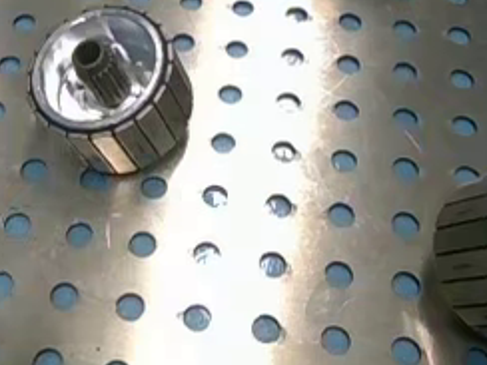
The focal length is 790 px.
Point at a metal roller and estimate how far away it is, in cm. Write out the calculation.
Pixel: (108, 84)
Endpoints: (56, 29), (173, 146)
Apparent size = √((173 - 56)² + (146 - 29)²) = 165 px
True size ≈ 4.1 cm
Depth = focal length · true size / apparent size = 790 · 4.1 / 165 = 19.6 cm
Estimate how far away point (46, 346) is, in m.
0.175
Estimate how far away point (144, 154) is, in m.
0.196
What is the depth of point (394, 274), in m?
0.186
